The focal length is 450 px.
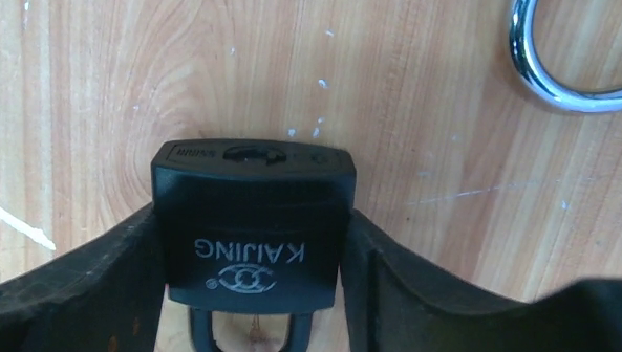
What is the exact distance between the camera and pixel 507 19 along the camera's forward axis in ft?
0.438

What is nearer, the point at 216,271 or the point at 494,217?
the point at 216,271

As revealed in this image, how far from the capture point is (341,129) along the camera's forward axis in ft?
0.470

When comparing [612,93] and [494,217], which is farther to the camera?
[494,217]

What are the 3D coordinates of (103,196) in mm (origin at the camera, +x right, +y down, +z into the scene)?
(-71, 7, 148)

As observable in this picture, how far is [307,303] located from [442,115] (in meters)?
0.071

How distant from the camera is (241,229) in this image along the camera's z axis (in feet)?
0.409

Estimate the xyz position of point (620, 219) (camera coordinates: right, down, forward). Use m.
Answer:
(0.102, 0.014, 0.159)

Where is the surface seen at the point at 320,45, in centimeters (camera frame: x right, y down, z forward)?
(0.2, -3.9, 13.4)

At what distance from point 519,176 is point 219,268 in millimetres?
100

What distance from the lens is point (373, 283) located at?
0.094 metres

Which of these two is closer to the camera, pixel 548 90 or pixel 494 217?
pixel 548 90

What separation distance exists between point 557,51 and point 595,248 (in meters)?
0.071

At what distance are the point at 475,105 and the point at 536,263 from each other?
63 mm

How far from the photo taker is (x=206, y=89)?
0.136m

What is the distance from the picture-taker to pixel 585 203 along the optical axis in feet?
0.512

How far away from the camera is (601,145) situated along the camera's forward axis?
0.149 meters

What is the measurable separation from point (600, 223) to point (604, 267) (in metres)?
0.018

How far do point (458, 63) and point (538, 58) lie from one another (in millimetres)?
21

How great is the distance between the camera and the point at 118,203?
0.489 ft

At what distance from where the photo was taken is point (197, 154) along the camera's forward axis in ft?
0.423
